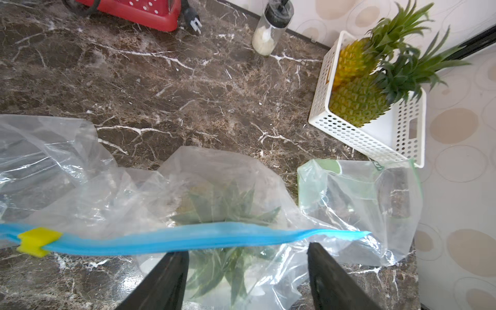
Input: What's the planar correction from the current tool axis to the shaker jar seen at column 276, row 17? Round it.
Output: Move 7 cm to the right and 17 cm up.
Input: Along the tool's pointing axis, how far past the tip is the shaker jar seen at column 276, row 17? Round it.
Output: Still 40 cm.
